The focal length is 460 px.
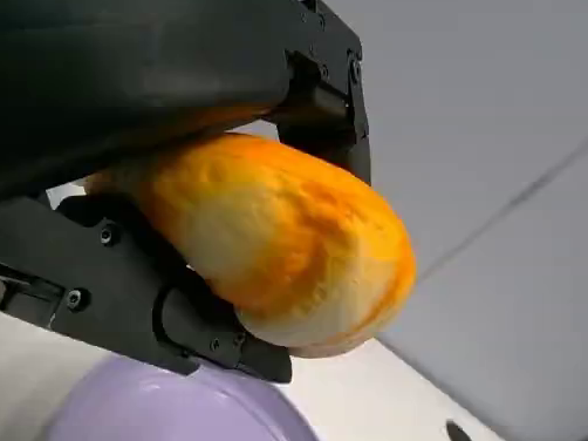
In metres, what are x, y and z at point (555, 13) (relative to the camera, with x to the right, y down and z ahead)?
(0.232, -0.184, 0.404)

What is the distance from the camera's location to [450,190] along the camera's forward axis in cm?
47.7

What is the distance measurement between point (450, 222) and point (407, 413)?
20.6cm

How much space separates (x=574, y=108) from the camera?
43.4 centimetres

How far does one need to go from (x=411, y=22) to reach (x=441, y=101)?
78 mm

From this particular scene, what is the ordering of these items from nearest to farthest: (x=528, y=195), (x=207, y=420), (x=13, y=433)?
(x=13, y=433)
(x=207, y=420)
(x=528, y=195)

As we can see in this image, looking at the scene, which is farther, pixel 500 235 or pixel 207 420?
pixel 500 235

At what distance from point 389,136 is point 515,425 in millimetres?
423

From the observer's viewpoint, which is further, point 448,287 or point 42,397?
point 448,287

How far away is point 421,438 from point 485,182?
26.7 cm

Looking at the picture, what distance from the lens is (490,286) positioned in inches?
20.43

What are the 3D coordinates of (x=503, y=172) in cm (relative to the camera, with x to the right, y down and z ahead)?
(21.2, -4.8, 46.5)

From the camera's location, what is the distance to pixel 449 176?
0.471 meters

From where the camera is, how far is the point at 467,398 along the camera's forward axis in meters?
0.585

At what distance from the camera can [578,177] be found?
0.461 meters

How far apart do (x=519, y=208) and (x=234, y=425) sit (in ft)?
1.175

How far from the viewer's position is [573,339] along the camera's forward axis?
536mm

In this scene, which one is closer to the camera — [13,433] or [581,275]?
[13,433]

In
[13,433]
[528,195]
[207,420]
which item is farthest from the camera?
[528,195]

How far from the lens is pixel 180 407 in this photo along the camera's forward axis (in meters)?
0.282

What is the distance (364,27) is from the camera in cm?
41.9

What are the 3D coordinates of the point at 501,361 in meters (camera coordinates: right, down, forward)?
(0.254, 0.173, 0.559)

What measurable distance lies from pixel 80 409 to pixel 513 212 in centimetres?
43.2
